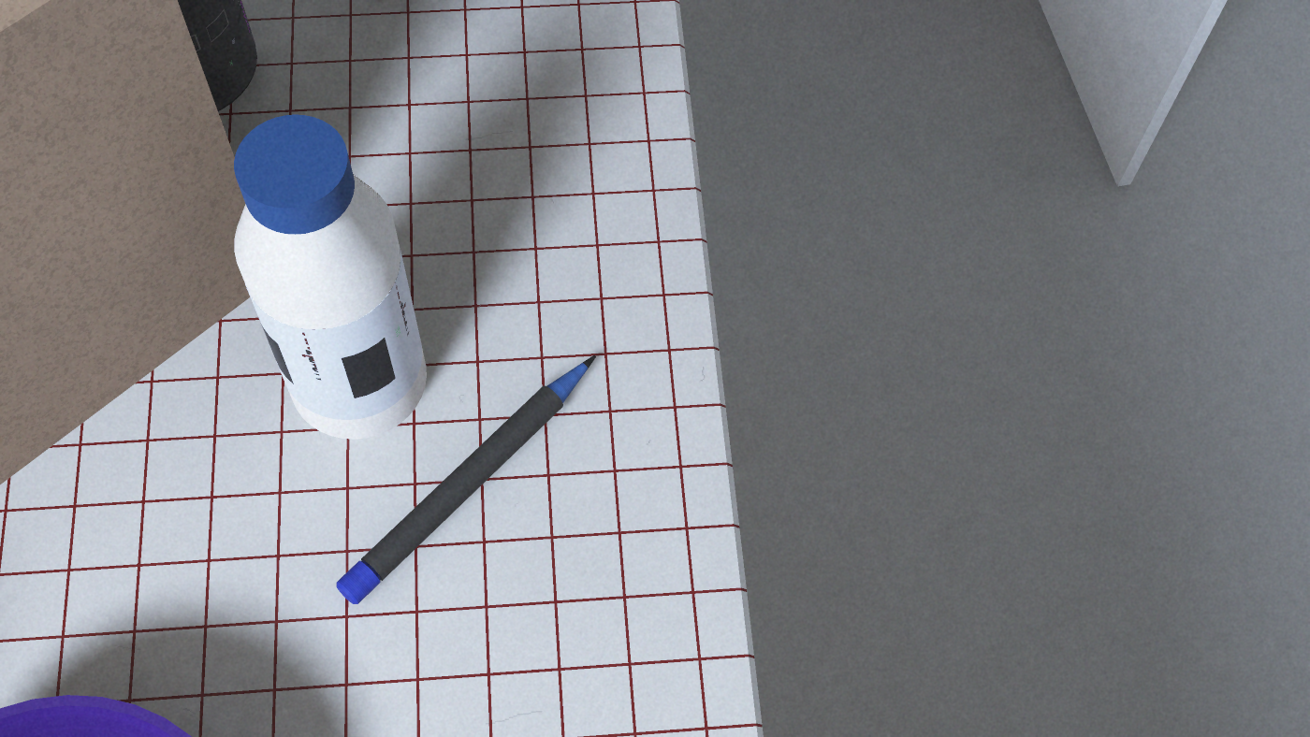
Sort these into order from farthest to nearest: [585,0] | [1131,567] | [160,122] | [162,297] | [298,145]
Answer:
[1131,567]
[585,0]
[162,297]
[160,122]
[298,145]

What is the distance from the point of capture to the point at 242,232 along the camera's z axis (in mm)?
442

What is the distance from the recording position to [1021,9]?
1.683m

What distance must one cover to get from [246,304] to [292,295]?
11.1 cm

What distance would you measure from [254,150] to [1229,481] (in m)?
1.207

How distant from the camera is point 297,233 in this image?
0.424 metres

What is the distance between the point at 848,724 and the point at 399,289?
0.945 m

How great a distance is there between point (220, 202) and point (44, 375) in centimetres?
7.6

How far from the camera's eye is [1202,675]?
4.439 feet

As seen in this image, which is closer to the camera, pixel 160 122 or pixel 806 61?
pixel 160 122

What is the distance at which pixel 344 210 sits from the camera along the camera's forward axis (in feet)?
1.405

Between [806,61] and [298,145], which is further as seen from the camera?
[806,61]

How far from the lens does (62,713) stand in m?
0.442

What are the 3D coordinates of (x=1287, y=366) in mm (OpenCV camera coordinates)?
(598, -2, 1494)

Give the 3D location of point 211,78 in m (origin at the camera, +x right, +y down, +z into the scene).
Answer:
(-0.157, -0.103, 0.561)

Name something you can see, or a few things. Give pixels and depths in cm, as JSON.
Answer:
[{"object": "pen", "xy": [458, 486], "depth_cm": 50.6}]

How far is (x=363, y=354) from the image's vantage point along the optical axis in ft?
1.558

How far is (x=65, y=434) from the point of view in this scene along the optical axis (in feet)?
1.706
